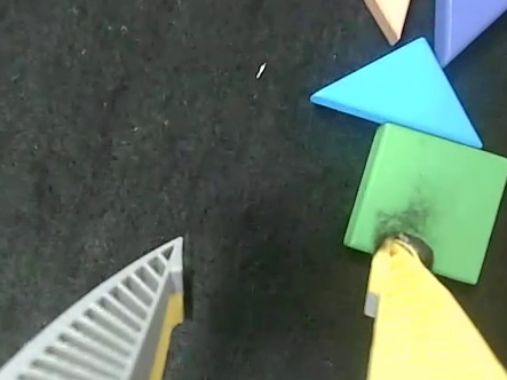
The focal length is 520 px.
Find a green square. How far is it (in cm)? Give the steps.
Pixel: (432, 198)
Edges: (361, 182), (495, 222)
Size in pixels = sqrt((495 - 361)^2 + (222 - 182)^2) = 140 px
True size ≈ 3.5 cm
Distance from the camera = focal length * true size / size in pixels = 520 * 3.5 / 140 = 13.0 cm
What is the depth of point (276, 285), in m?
0.144
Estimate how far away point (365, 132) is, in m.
0.143
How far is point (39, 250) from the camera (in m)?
0.145
